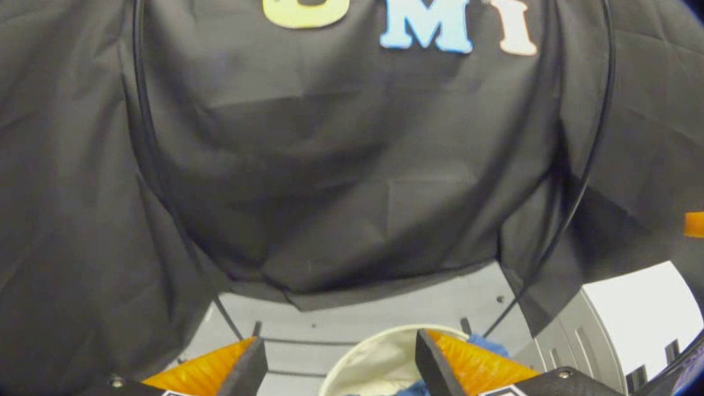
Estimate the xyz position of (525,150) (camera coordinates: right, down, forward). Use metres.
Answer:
(0.732, -0.225, 1.024)

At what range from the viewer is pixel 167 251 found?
90.3 centimetres

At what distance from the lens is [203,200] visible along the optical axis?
0.89 meters

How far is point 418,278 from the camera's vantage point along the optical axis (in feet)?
4.05

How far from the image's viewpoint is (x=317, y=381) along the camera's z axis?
2.745ft

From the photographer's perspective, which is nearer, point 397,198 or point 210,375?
point 210,375

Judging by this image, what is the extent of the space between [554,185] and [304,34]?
3.926ft

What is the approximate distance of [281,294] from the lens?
1.19m

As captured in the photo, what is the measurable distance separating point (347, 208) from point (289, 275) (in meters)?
0.42

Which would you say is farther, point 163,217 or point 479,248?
point 479,248

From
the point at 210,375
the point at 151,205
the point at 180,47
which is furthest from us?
the point at 151,205

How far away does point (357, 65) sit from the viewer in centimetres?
77.7

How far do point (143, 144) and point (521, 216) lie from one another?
1.58 metres

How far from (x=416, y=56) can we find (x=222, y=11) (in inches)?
25.38

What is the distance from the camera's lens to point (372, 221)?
1.03 m

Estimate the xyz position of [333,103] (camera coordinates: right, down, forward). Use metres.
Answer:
(-0.053, -0.322, 0.815)

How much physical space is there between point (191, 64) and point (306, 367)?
1264mm

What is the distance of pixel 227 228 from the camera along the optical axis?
3.178 feet

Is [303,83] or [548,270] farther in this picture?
[548,270]

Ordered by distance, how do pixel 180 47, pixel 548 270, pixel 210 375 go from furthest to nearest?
pixel 548 270
pixel 180 47
pixel 210 375

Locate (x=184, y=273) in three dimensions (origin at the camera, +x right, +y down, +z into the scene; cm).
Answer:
(-67.6, 34.9, 97.1)

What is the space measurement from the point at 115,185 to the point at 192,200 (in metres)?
0.29

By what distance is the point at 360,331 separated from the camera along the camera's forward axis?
1.05 metres
